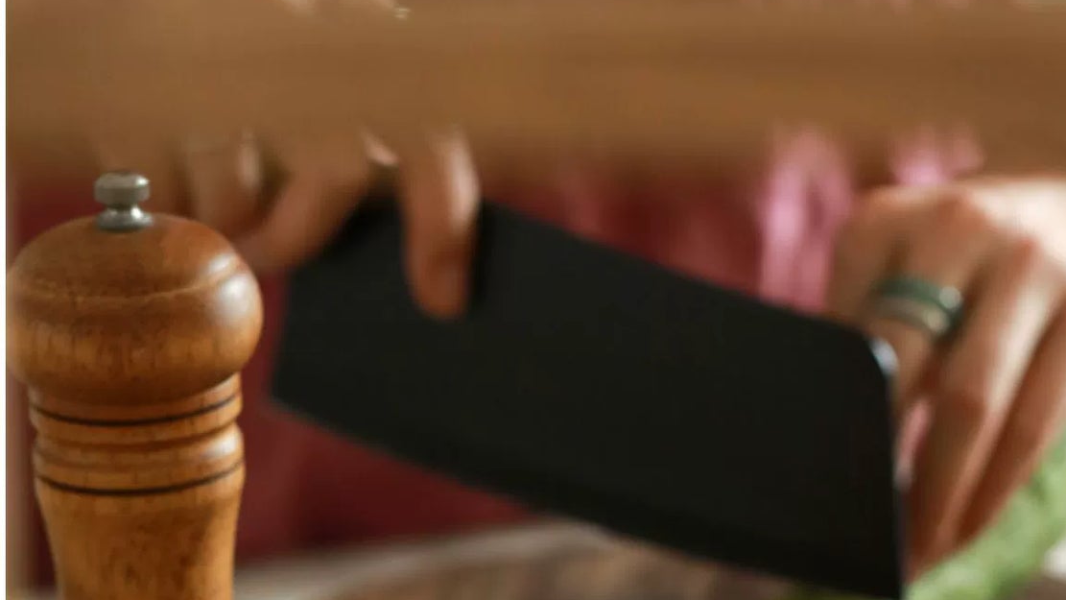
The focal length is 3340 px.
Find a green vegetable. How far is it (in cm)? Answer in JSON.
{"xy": [937, 587], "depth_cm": 98.0}
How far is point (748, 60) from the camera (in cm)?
38.4
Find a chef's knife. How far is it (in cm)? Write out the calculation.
Pixel: (607, 395)
Edge pixels: (288, 299), (895, 491)
Apparent span = sqrt((895 - 288)^2 + (491 - 299)^2) = 637 px
Real span: about 17.5 cm
Depth = focal length * real span / apparent span = 3340 * 17.5 / 637 = 91.8 cm
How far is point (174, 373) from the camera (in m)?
0.66
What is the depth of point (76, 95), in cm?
38.6
